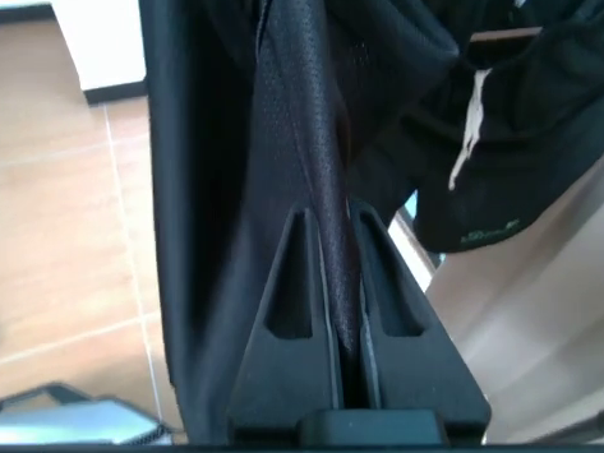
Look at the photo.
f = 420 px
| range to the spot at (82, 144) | 145.3 cm |
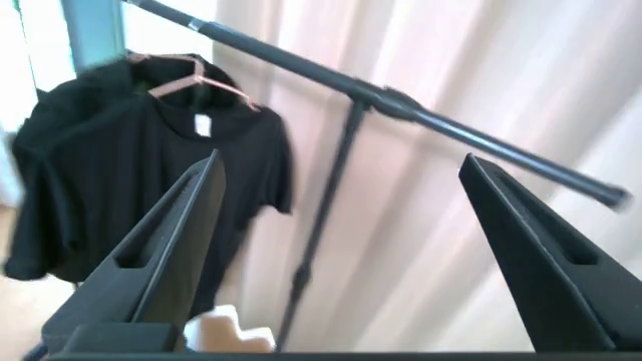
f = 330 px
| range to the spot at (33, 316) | 114.4 cm |
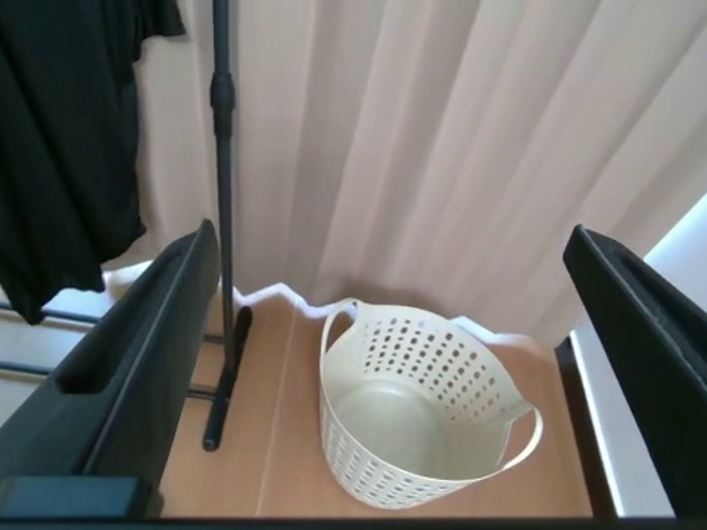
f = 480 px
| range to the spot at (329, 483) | 108.0 cm |
